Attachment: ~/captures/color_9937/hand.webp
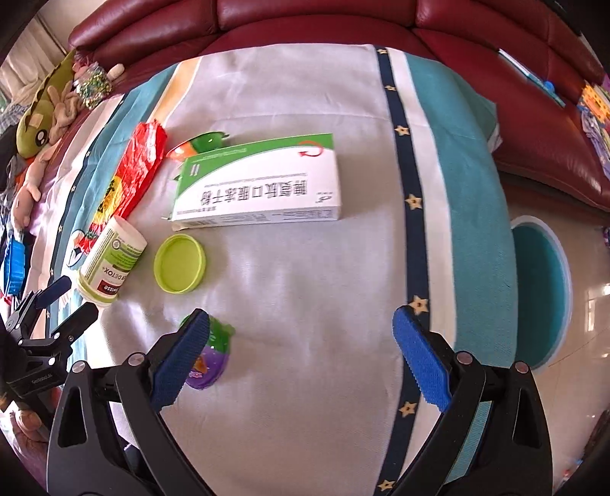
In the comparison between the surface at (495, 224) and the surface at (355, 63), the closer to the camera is the surface at (495, 224).
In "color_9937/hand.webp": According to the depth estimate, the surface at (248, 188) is 0.179 m from the camera.
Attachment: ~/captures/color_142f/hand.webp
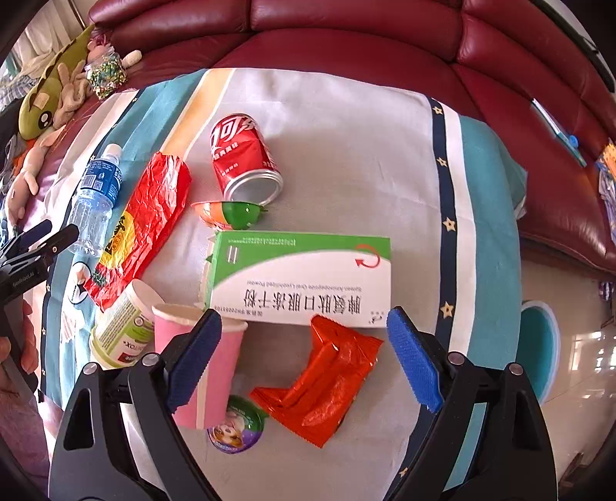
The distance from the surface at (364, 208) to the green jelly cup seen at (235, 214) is 0.124 m.
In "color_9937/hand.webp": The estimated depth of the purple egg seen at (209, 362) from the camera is 0.160 m.
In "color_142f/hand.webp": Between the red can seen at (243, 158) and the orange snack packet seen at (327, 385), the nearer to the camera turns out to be the orange snack packet.
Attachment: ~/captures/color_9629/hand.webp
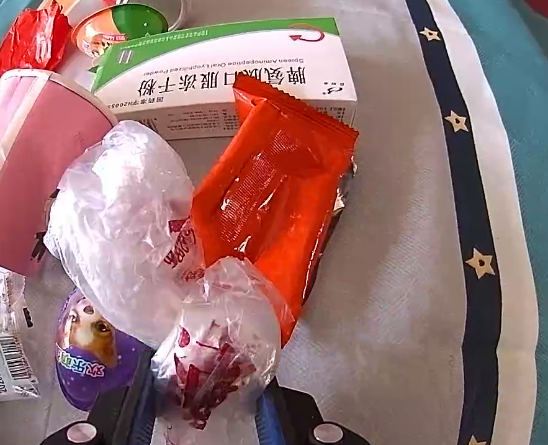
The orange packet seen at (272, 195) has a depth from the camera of 0.165 m.
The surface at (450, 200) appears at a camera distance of 0.188 m.
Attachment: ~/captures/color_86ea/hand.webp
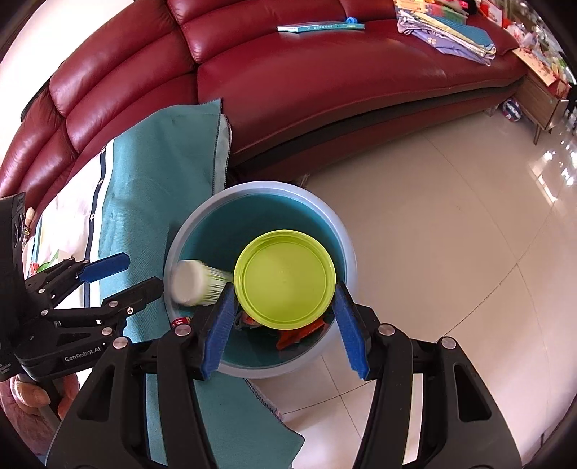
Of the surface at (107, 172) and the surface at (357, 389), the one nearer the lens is the surface at (107, 172).
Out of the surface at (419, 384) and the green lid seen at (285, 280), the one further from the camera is the surface at (419, 384).
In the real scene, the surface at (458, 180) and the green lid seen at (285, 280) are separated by 0.899 m, point to point.
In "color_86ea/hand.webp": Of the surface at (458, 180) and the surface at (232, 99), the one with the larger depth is the surface at (458, 180).
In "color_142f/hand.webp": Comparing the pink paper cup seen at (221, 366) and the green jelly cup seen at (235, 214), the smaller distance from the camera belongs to the pink paper cup.
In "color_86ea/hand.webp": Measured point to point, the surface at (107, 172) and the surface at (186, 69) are 0.646 m apart.
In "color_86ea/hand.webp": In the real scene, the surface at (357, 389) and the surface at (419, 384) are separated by 0.195 m, point to point.
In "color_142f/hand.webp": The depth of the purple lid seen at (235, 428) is 0.149 m.
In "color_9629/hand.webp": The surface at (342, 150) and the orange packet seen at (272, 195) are 0.043 m apart.
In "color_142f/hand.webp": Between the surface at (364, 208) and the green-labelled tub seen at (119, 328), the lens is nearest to the green-labelled tub seen at (119, 328).
